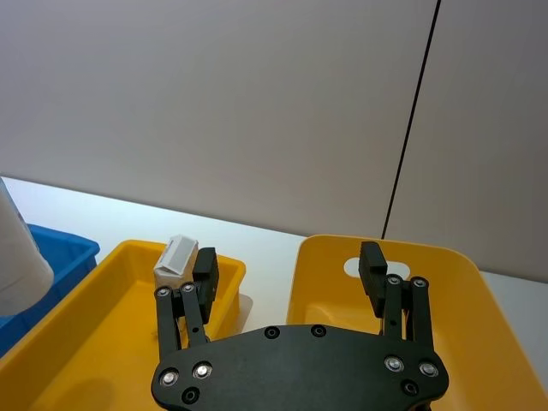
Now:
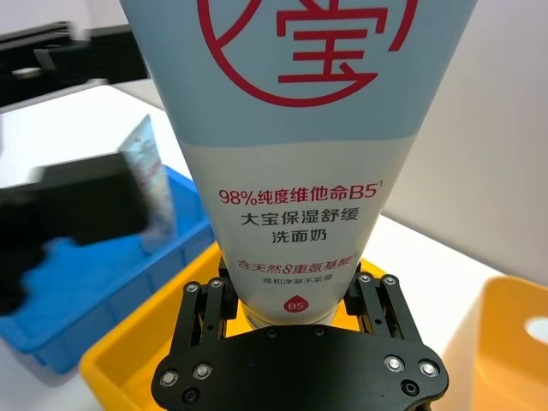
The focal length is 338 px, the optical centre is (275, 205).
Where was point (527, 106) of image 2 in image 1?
[310, 117]
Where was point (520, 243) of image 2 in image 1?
[344, 217]
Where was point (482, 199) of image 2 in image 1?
[309, 190]
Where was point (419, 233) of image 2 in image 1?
[277, 230]
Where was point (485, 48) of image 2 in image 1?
[270, 82]
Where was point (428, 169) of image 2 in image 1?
[265, 177]
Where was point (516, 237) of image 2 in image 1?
[340, 213]
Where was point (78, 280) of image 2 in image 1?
out of view
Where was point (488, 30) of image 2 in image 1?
[267, 70]
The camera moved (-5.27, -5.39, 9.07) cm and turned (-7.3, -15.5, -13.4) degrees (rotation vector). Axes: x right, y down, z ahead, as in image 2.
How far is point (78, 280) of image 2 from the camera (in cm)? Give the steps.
Match in image 1: out of view, so can't triangulate
Depth by eye ≈ 38.5 cm
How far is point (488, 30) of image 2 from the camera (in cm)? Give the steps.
Match in image 1: (267, 70)
Lens distortion: small
With the camera's turn undone = (267, 70) rotated by (7.3, 15.5, 13.4) degrees = (403, 23)
Shift in x = 403 − 488 = -85 px
Pixels from centre = 403 − 275 = 128 px
Depth = (focal length × move right − pixels from centre × move ahead) / shift = (338 × (-5.27) − 128 × 9.07) / (-85) = (-1781.26 − 1160.96) / (-85) = -2942.22 / (-85) = 34.6 cm
